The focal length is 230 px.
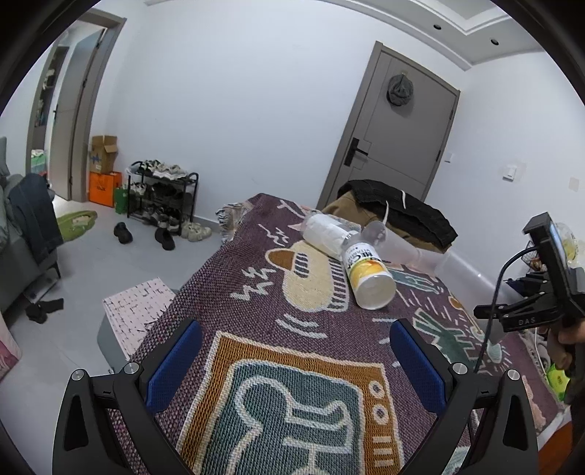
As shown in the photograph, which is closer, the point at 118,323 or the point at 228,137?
the point at 118,323

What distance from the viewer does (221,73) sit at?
131.6 centimetres

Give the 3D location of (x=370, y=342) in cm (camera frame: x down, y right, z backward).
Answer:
(11.2, 9.6, -25.5)

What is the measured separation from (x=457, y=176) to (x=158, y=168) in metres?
2.364

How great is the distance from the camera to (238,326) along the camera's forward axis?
8.58 inches

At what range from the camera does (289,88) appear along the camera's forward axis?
1398 millimetres

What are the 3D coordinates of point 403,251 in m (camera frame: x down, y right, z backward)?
(-0.006, 0.278, -0.526)

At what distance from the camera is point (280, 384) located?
0.566 feet

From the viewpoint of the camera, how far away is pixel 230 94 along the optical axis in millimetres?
1407

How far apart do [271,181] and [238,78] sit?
0.945 metres

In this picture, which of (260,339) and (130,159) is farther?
(130,159)

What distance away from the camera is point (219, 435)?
0.115 m

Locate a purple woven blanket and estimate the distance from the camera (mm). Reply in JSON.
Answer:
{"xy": [292, 365], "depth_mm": 195}

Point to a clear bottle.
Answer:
(327,235)

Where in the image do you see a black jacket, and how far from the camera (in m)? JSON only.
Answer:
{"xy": [403, 213], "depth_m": 0.786}

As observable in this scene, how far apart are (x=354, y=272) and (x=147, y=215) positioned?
1971 mm

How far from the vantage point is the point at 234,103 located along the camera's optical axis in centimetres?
144.7

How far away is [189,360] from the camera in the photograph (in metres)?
0.087

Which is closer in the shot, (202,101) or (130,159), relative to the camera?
(202,101)

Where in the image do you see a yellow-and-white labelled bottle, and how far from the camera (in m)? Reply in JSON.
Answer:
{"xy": [368, 277], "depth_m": 0.296}

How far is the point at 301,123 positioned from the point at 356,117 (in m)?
0.436

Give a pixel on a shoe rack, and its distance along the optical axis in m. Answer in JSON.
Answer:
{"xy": [163, 194], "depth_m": 1.587}
